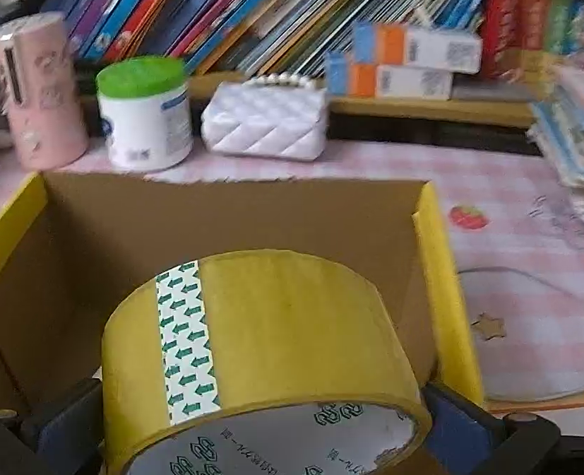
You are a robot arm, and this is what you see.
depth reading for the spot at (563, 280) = 40.4 cm
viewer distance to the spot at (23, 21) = 48.8 cm
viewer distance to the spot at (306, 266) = 12.5 cm
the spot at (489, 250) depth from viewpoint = 43.7 cm
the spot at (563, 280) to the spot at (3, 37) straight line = 57.1 cm
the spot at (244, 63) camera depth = 64.1 cm
